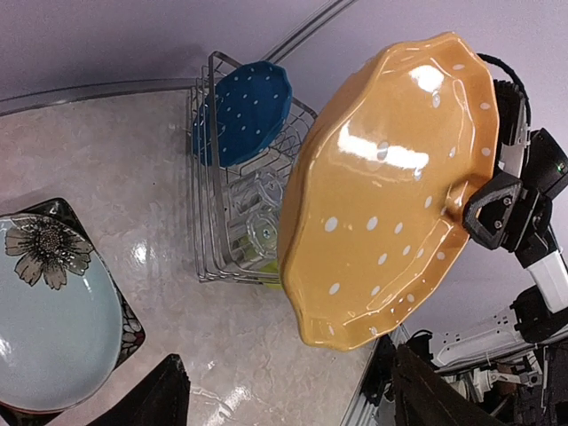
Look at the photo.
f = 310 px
**To reach the rack @ [201, 215], does the yellow plate @ [397, 153] need to go left or right, judging by the image? Return JSON.**
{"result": "left"}

**With respect to the camera, is the rack @ [201, 215] moved farther or closer when it's brought to the yellow plate @ [397, 153]? Return JSON.**
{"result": "closer"}

**Which vertical direction, in this photo, should the gripper move to close the distance between itself and the yellow plate @ [397, 153]? Return JSON.**
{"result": "up"}

